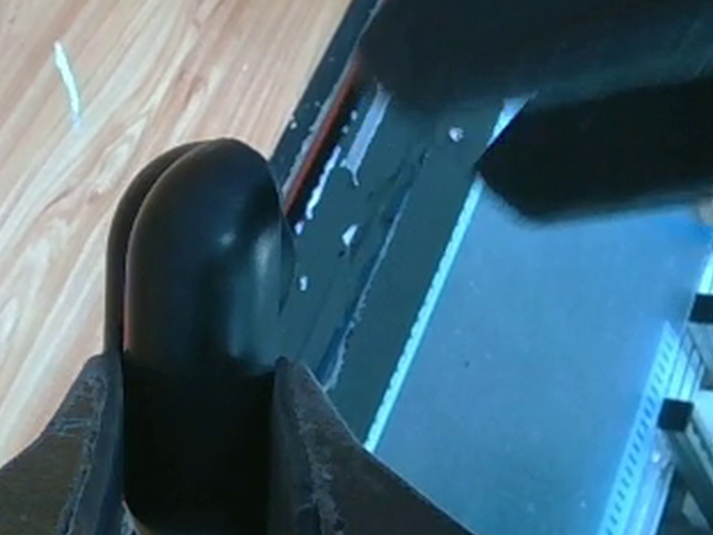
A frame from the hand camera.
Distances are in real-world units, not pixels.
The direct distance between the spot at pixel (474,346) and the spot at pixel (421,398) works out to 6.3 cm.
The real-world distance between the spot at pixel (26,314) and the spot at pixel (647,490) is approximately 66.9 cm.
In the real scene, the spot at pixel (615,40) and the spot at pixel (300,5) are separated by 38.9 cm, point to point.
